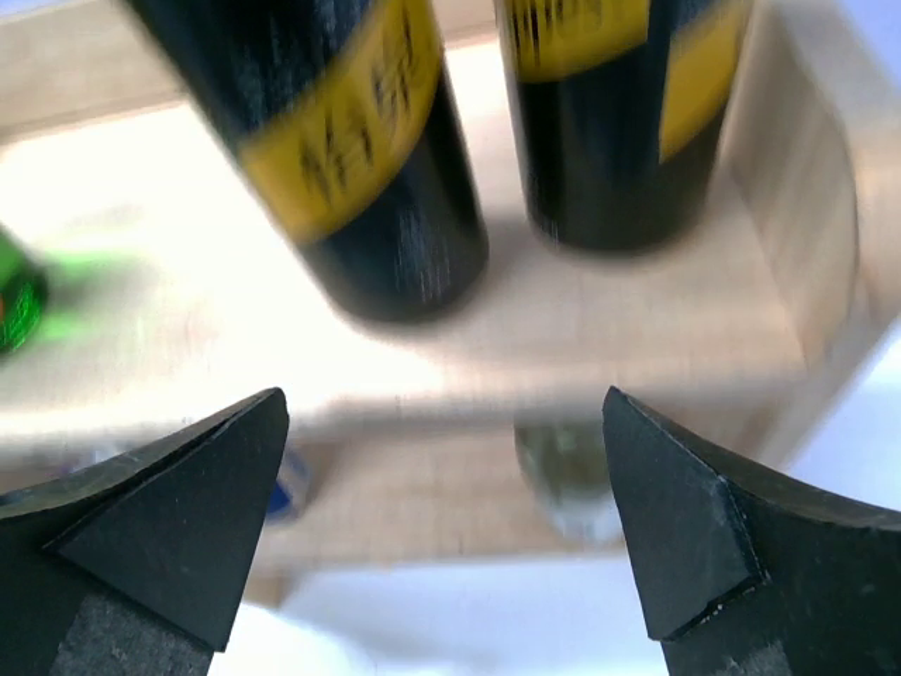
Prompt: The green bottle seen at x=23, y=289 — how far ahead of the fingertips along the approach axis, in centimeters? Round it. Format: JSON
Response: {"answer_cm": 6}

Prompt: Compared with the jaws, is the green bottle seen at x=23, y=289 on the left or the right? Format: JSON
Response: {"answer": "left"}

